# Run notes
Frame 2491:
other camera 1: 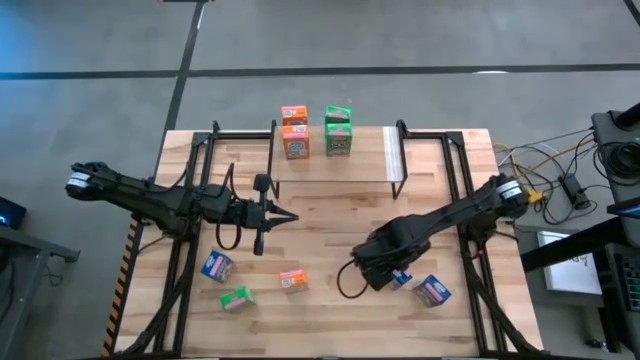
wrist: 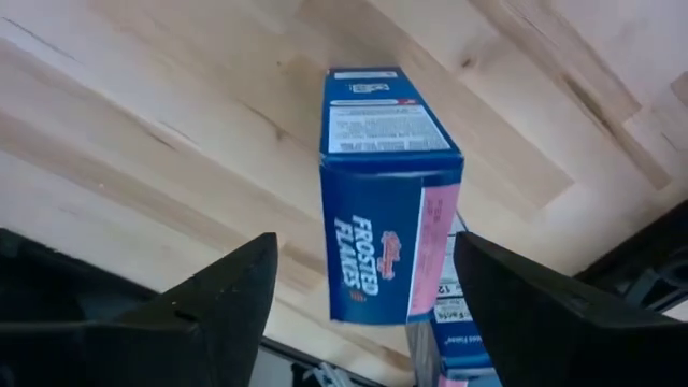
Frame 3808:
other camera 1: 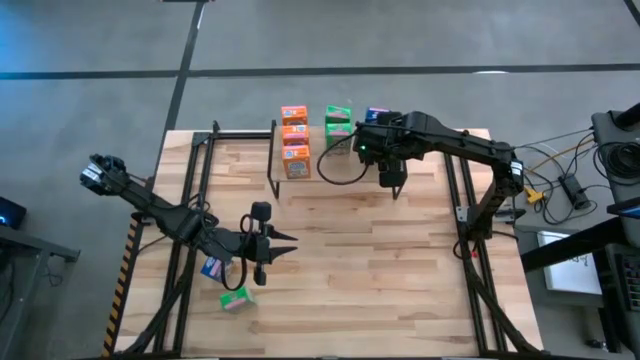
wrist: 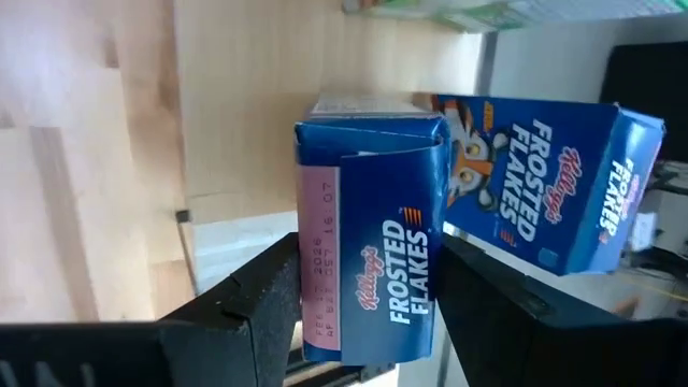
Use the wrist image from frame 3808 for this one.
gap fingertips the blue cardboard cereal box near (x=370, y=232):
2.2 cm
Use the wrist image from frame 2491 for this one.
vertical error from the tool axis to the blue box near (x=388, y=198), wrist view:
1.7 cm up
